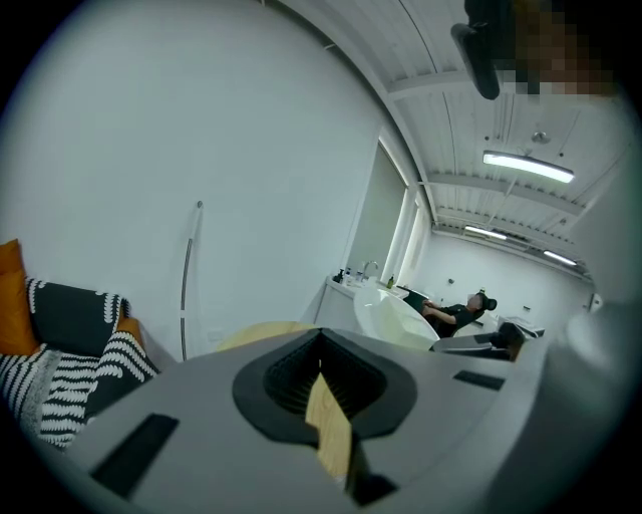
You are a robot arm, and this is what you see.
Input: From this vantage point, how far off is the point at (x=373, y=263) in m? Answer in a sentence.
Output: The picture puts the point at (x=373, y=263) at a depth of 1.58 m.
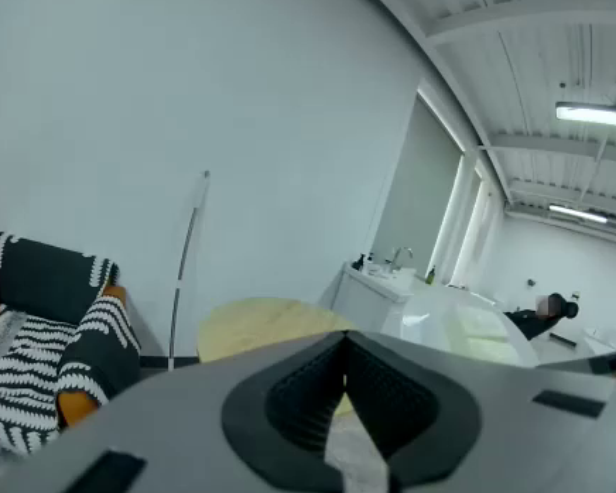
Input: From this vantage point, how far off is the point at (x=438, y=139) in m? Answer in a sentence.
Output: The picture puts the point at (x=438, y=139) at a depth of 2.01 m.
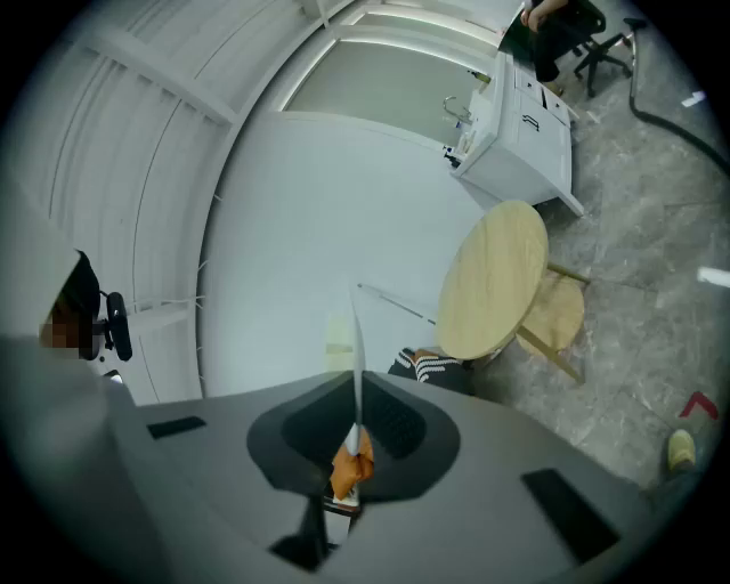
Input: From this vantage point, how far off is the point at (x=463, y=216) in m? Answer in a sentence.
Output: The picture puts the point at (x=463, y=216) at a depth of 1.04 m.
